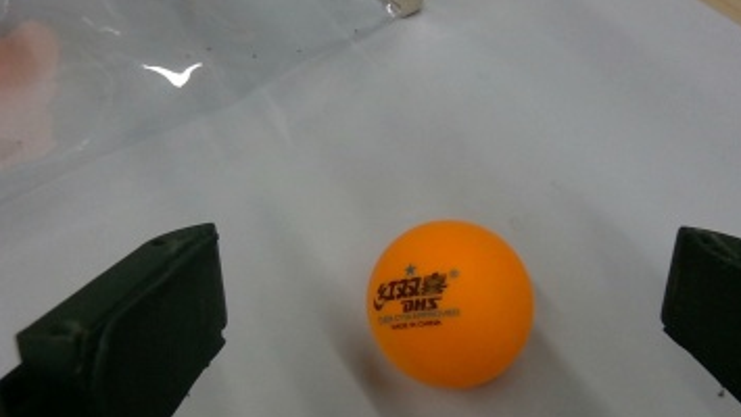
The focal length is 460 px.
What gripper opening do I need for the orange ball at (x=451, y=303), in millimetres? About 37 millimetres.
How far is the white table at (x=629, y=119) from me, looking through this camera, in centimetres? Depth: 16.4 centimetres.
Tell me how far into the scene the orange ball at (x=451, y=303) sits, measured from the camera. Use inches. Estimated at 3.6 inches.
